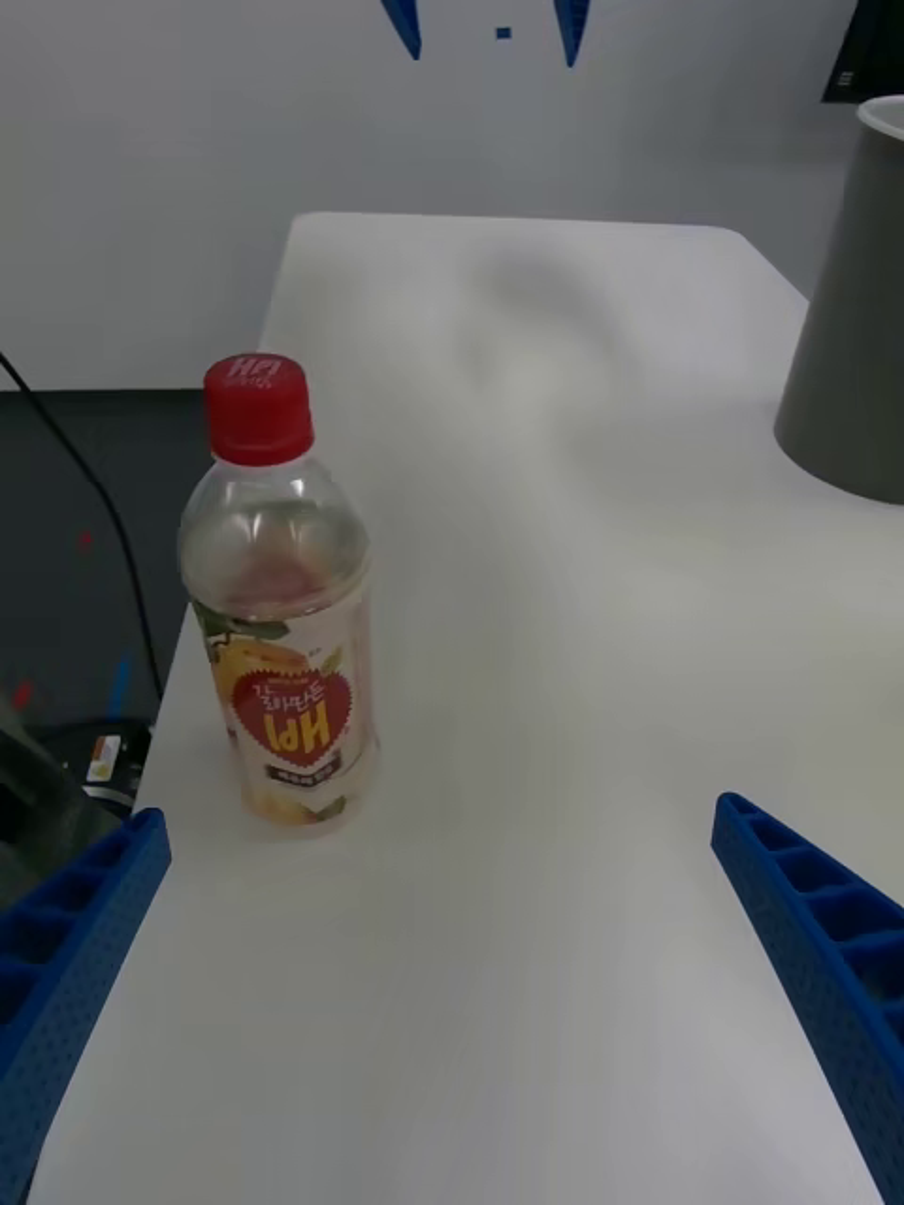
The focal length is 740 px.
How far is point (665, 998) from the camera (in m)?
0.296
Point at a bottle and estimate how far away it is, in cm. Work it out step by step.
Position in the image: (274, 571)
Opposite edges: (199, 616), (367, 568)
Apparent span = √((367 − 199)² + (616 − 568)²) = 175 px
True span ≈ 6.0 cm
Distance from the camera = focal length × true span ÷ apparent span = 740 × 6.0 ÷ 175 = 25.4 cm
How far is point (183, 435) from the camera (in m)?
1.944
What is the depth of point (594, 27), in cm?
153.6
